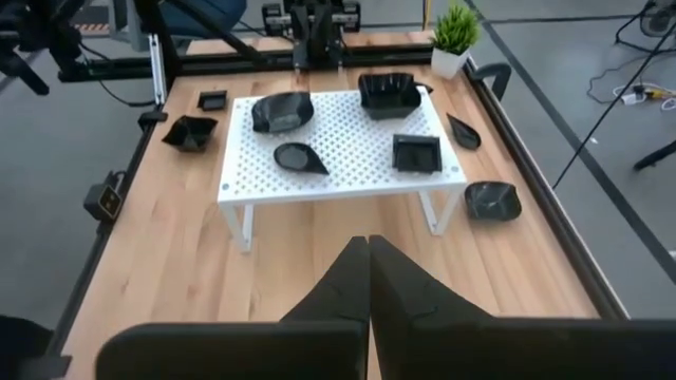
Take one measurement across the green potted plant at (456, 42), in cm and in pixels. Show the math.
Actual size ~ 8.3 cm
Opposite edges: (435, 31), (468, 49)
Size in the image = sqrt((468 - 435)**2 + (49 - 31)**2) = 38 px
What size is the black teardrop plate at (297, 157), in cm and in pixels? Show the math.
Actual size ~ 6.4 cm
Opposite edges: (273, 154), (320, 159)
Size in the image = sqrt((320 - 273)**2 + (159 - 154)**2) = 47 px
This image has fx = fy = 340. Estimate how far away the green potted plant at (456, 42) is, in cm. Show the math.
Depth = focal length * actual size / size in the image = 340 * 8.3 / 38 = 74.3 cm
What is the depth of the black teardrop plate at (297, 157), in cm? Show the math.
Depth = focal length * actual size / size in the image = 340 * 6.4 / 47 = 46.3 cm
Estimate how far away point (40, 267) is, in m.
1.401
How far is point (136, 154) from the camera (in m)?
0.668
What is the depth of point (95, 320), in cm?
46.3
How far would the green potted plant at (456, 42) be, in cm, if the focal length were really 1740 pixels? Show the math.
Depth = focal length * actual size / size in the image = 1740 * 8.3 / 38 = 380.1 cm
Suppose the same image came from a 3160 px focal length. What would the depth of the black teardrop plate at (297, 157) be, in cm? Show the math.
Depth = focal length * actual size / size in the image = 3160 * 6.4 / 47 = 430.3 cm
